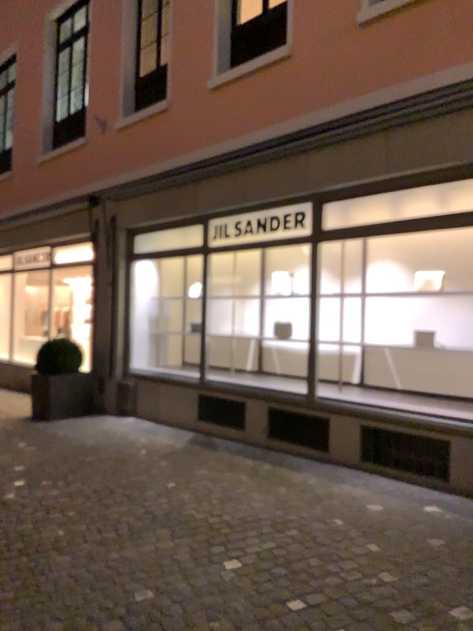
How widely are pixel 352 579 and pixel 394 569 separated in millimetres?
251

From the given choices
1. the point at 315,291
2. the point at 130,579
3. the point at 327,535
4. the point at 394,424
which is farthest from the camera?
the point at 315,291

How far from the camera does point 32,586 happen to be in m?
2.60

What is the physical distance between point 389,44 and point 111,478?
163 inches

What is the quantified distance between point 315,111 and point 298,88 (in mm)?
322

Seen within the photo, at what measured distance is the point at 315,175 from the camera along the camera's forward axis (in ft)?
15.8

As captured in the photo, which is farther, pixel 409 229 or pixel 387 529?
pixel 409 229

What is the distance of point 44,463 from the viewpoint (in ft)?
15.2

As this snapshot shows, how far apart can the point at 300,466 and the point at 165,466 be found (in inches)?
45.4

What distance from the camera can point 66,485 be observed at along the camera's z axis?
4.05 m

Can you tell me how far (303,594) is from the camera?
8.22 ft

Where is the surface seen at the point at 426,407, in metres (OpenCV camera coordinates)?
(1.59, 0.82, 4.43)

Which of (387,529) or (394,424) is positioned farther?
(394,424)

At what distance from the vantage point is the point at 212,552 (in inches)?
116

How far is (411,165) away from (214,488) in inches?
114

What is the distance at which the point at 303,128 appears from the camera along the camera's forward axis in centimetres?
478

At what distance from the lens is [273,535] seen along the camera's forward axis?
124 inches

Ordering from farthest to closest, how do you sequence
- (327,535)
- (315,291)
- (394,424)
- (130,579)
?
(315,291), (394,424), (327,535), (130,579)

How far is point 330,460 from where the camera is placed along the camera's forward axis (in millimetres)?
4668

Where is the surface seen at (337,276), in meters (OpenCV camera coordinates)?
(0.95, -0.30, 4.96)

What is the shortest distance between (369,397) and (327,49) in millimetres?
3161

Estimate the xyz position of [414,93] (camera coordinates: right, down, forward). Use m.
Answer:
(1.35, -1.63, 4.03)
